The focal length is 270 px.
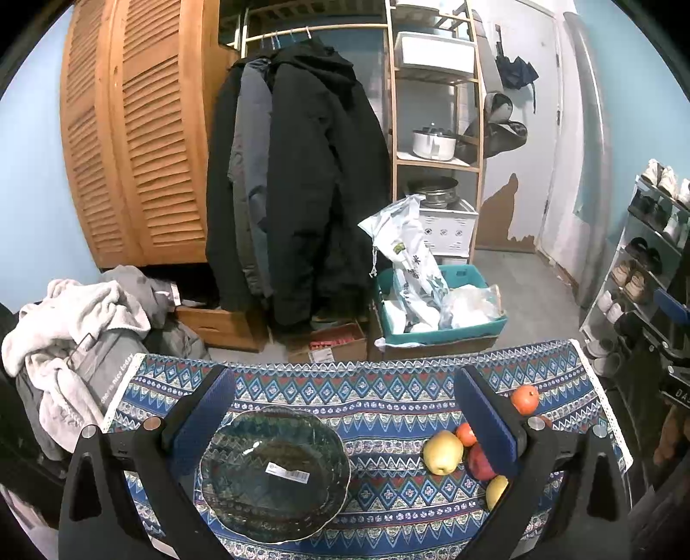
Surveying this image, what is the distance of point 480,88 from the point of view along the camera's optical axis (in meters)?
0.559

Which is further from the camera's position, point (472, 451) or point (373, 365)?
point (373, 365)

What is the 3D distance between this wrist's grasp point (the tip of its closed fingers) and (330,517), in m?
0.327

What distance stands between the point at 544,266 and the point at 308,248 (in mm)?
1778

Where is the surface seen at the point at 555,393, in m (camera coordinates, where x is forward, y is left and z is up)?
(0.418, -0.476, -0.230)

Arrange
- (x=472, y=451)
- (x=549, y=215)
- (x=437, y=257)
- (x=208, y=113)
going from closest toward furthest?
1. (x=472, y=451)
2. (x=208, y=113)
3. (x=437, y=257)
4. (x=549, y=215)

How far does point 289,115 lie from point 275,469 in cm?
70.2

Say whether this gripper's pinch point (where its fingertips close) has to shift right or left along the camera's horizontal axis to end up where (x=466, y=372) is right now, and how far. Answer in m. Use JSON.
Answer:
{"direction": "right", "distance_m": 0.052}

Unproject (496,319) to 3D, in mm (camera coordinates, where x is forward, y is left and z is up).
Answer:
(636, -420, -79)

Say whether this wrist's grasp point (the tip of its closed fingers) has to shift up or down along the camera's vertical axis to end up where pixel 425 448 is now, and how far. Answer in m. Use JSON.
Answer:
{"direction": "down", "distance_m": 0.217}

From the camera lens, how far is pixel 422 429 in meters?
0.409

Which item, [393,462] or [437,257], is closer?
[393,462]

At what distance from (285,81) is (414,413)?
750 mm

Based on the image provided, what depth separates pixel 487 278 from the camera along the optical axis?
142.6 cm

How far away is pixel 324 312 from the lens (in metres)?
1.021

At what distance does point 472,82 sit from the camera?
1.870ft

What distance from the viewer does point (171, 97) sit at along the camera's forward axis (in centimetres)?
45.2

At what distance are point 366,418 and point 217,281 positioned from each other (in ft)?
1.806

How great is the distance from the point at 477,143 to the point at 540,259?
4.581 ft

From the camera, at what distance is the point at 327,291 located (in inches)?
30.66

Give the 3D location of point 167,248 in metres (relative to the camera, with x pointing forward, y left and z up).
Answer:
(0.742, 0.589, 0.142)

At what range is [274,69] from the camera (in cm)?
46.7

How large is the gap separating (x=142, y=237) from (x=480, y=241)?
1.932m

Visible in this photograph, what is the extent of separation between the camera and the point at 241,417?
1.434 feet

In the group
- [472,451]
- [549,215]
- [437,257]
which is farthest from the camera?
[549,215]

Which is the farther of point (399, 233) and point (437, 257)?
point (437, 257)

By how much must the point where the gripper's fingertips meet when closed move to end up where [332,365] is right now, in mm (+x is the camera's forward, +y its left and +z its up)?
(392, 21, -116)
